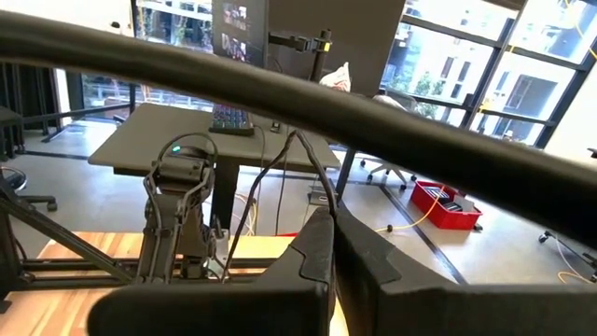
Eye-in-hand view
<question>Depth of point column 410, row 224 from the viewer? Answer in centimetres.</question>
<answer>273.2 cm from the camera.</answer>
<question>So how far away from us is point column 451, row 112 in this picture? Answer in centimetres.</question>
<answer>Approximately 406.8 cm.</answer>
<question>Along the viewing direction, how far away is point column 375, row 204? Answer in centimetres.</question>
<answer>292.3 cm, roughly.</answer>
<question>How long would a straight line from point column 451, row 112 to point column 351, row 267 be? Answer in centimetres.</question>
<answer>Straight line: 452.8 cm.</answer>
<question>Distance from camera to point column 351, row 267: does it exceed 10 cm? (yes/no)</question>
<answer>no</answer>
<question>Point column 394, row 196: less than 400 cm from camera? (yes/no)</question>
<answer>yes</answer>
